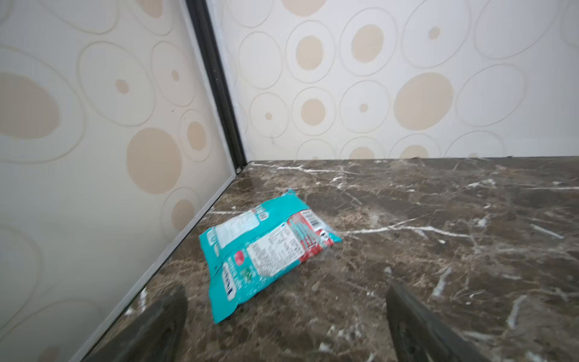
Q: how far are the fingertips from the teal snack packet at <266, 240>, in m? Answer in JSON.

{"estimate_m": 0.166}

